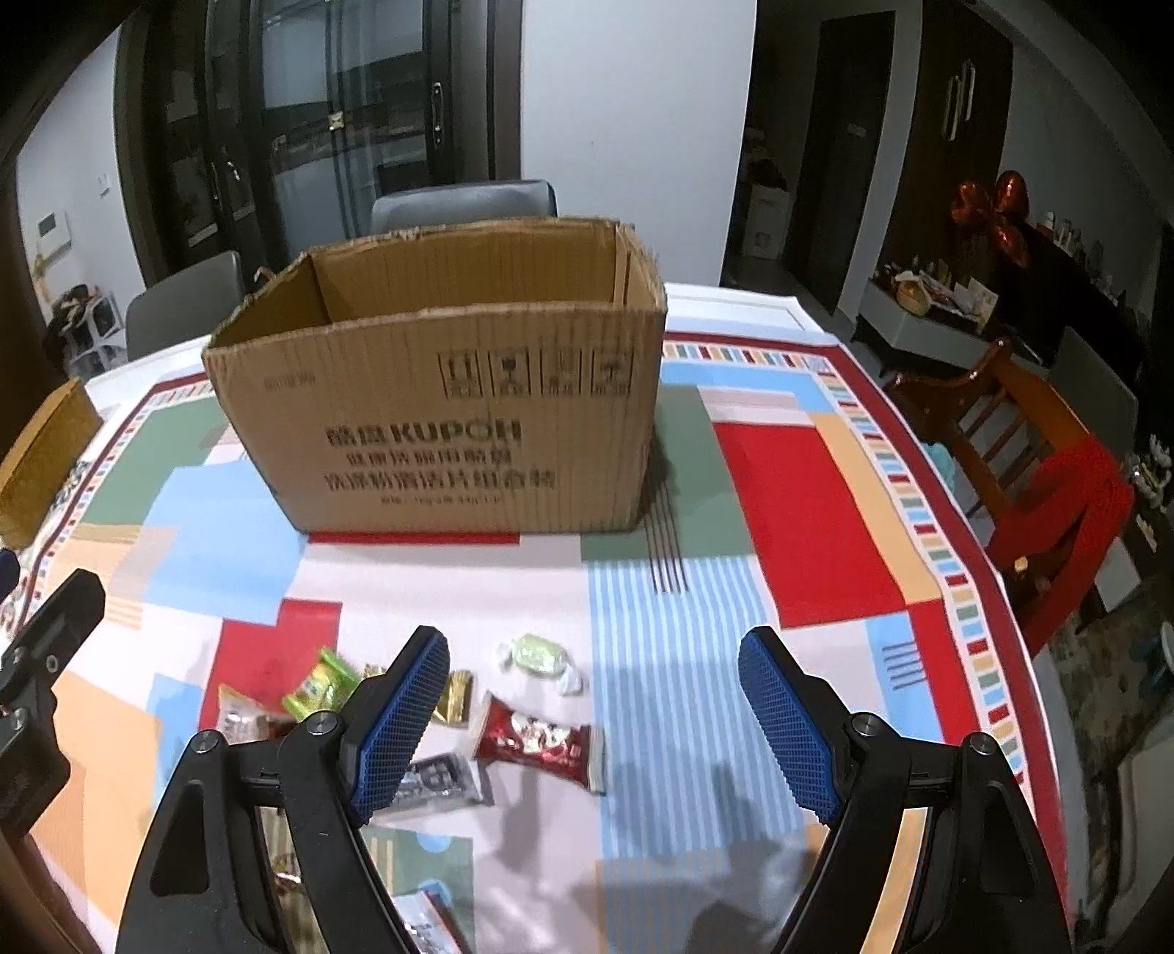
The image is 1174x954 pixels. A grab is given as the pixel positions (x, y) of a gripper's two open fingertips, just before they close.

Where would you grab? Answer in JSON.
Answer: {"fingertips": [[528, 693], [553, 627]]}

